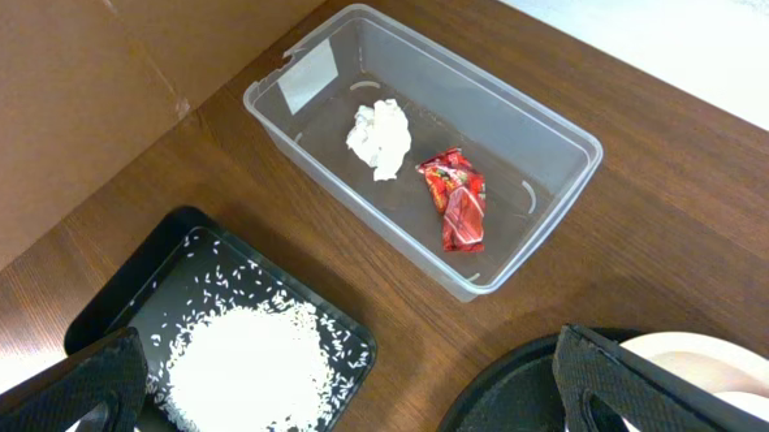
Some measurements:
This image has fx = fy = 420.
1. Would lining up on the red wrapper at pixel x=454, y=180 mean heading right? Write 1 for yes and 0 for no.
1
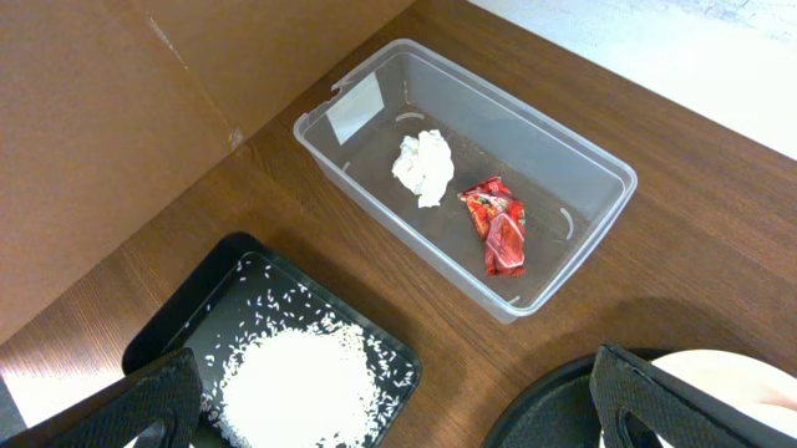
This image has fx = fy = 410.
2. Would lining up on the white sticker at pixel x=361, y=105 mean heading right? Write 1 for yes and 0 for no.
0
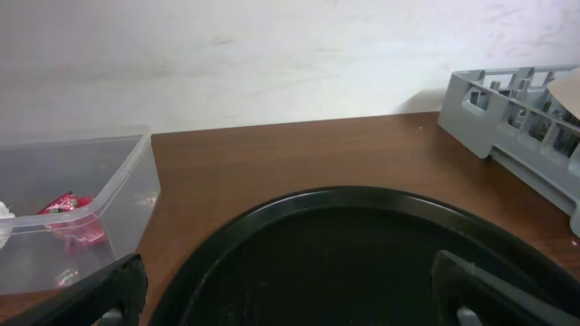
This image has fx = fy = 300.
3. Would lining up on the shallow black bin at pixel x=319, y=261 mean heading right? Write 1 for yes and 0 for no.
1
